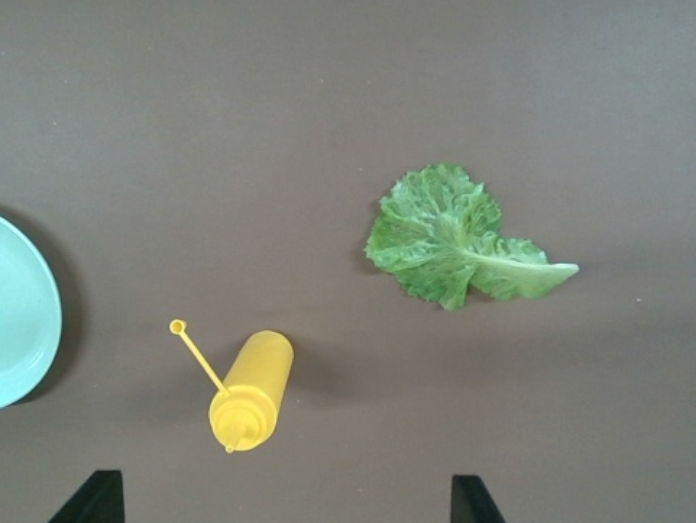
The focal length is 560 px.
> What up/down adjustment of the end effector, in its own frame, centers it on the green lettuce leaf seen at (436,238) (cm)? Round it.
In the gripper's own frame, the vertical correction needed to align with the green lettuce leaf seen at (436,238) is 6 centimetres up.
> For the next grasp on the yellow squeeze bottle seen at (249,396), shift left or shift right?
Looks like left.
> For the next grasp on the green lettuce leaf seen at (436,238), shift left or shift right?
Looks like right.
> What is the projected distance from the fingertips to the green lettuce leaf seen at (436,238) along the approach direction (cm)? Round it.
Looks like 33 centimetres.
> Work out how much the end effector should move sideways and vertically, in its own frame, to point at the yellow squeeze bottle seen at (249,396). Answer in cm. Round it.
Move 4 centimetres to the left and 4 centimetres down.
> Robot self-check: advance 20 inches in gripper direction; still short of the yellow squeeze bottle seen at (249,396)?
No
